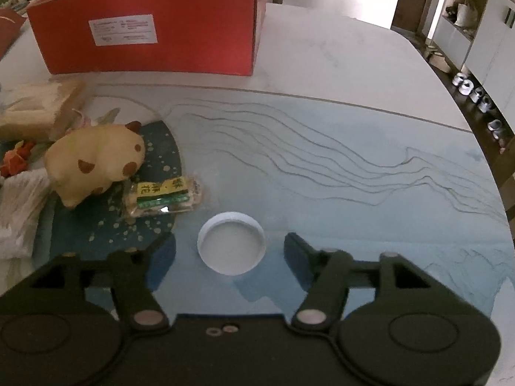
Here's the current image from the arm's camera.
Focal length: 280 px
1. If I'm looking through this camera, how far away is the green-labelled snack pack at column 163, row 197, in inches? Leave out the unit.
6.9
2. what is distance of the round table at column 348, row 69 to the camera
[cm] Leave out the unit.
30.0
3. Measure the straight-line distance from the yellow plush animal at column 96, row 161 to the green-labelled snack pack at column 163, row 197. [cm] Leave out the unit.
5.1
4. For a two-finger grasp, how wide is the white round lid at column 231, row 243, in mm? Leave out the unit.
41
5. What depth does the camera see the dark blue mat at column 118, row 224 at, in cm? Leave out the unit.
18.0
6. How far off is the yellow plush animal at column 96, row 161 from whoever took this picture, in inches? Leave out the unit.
6.6
